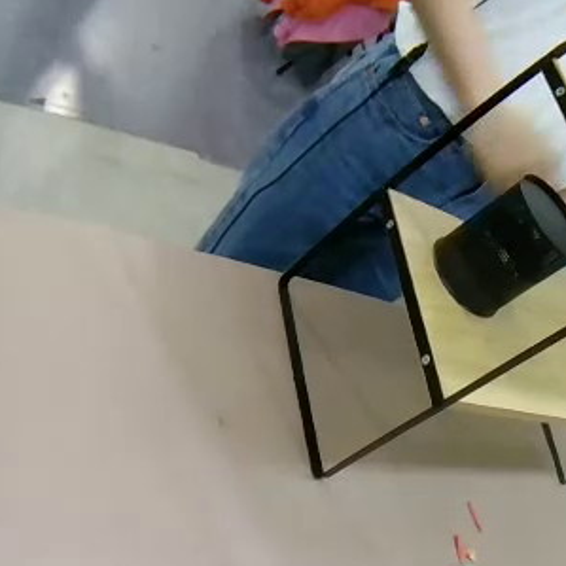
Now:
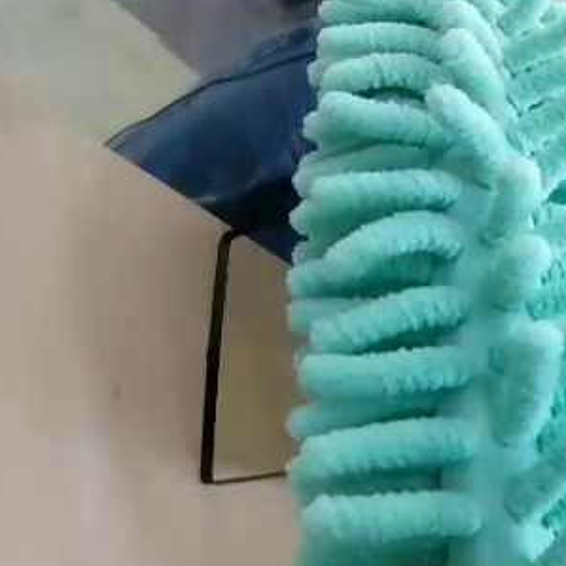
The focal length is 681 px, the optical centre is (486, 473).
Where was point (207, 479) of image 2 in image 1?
[318, 473]
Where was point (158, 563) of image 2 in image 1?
[288, 548]
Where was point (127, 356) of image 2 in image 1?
[222, 393]
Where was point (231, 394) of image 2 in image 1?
[324, 404]
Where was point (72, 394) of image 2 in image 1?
[182, 430]
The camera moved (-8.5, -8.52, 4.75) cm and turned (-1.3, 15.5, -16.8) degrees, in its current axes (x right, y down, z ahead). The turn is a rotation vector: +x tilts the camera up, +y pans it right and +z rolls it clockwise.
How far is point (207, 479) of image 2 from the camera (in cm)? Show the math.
In image 1: (318, 473)
Lens distortion: too large to triangulate
Depth ≈ 51.2 cm
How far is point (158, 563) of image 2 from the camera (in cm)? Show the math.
In image 1: (288, 548)
Lens distortion: too large to triangulate
Depth ≈ 45.2 cm
